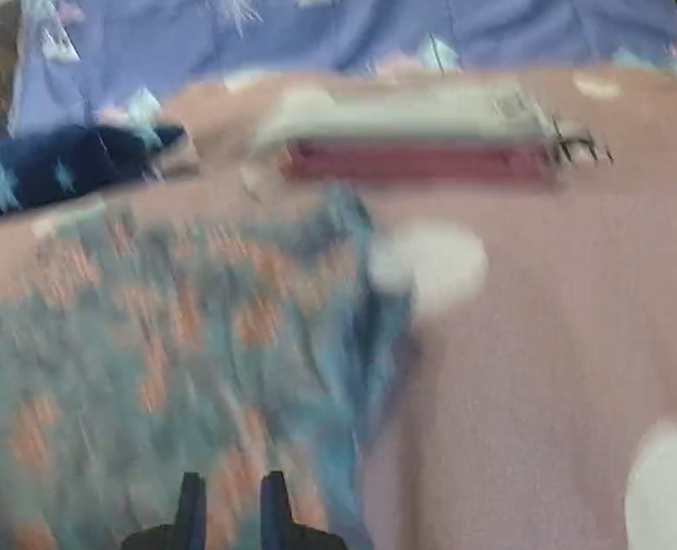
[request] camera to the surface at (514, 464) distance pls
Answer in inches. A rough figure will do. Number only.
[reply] 7
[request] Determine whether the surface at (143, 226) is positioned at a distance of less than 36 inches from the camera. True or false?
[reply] True.
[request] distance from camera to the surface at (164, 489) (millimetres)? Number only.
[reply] 176
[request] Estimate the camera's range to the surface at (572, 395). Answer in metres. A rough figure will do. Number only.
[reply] 0.21
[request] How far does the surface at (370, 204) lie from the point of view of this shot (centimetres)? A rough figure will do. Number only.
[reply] 36
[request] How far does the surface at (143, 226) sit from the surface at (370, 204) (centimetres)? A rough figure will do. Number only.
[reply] 16
